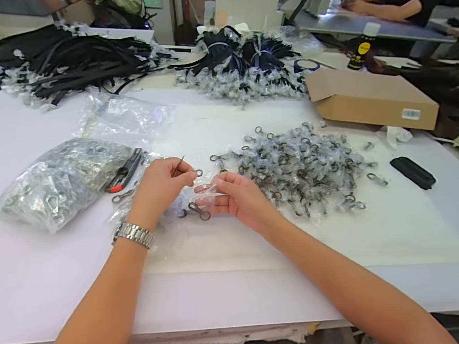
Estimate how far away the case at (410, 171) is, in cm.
60.4
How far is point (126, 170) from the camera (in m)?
0.539
